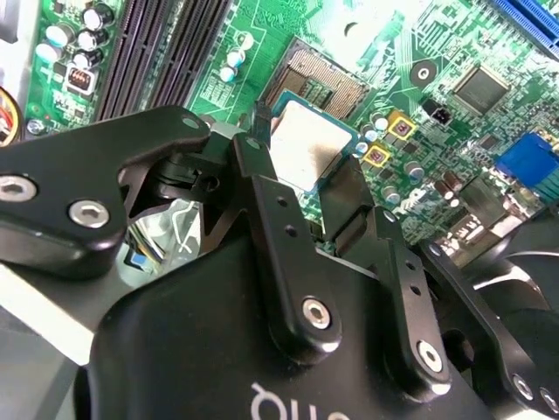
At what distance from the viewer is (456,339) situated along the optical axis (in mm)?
110

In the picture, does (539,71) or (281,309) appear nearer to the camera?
(281,309)

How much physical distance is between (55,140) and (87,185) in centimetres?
1.5

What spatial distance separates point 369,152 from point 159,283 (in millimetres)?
135

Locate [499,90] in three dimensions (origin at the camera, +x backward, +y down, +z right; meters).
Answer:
(-0.160, -0.055, 0.103)

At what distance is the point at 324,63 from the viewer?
6.00 inches

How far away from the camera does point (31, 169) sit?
0.07 meters

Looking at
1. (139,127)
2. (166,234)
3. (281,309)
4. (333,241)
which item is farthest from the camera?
(166,234)

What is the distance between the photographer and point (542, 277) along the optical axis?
13.8cm

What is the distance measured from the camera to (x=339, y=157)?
0.16 metres

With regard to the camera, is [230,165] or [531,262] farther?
[531,262]

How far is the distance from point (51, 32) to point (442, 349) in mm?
177

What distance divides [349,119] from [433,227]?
0.09m

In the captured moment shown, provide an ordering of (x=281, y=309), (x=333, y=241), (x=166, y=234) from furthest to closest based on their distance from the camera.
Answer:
1. (x=166, y=234)
2. (x=333, y=241)
3. (x=281, y=309)

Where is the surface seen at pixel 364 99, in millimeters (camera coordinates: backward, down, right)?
(-164, -52, 41)

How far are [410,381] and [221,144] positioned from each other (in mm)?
88

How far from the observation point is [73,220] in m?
0.06

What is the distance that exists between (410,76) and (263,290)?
0.13 metres

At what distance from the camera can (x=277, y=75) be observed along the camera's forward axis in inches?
6.17

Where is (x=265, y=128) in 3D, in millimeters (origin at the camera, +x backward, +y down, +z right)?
(-132, -31, -4)

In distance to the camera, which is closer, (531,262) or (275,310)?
(275,310)

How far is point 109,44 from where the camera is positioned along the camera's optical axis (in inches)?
5.90

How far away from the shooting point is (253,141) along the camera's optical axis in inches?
4.63
